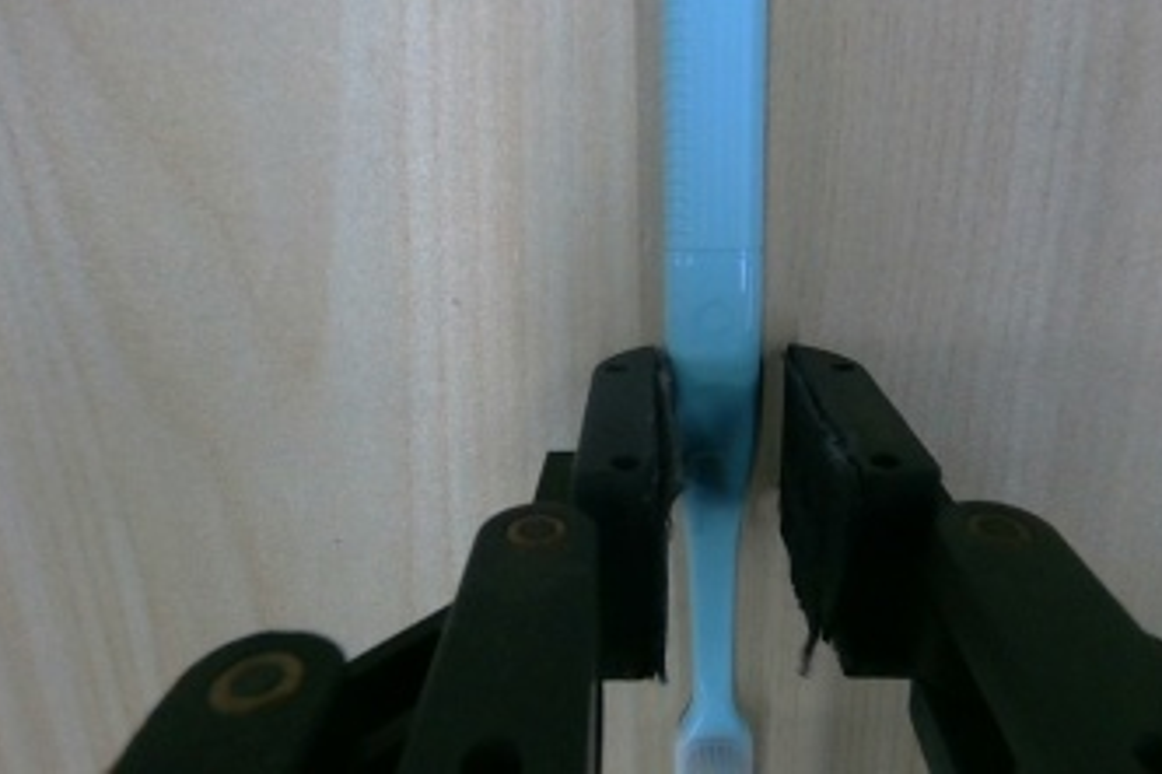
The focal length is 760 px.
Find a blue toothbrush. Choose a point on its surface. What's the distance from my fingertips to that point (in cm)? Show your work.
Where the fingertips would meet: pixel (729, 404), depth ≈ 11.4 cm
Blue toothbrush: pixel (705, 344), depth ≈ 9.0 cm
Forward = object depth - fingertip depth = 9.0 - 11.4 = -2.4 cm
Right of the fingertips ≈ -0.5 cm
Down from the fingertips ≈ -0.9 cm
Straight-line distance = √(forward² + right² + down²) = √((-2.4)² + (-0.5)² + (-0.9)²) = 2.6 cm
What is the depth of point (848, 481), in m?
0.070
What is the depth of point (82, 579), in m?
0.115
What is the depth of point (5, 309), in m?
0.103
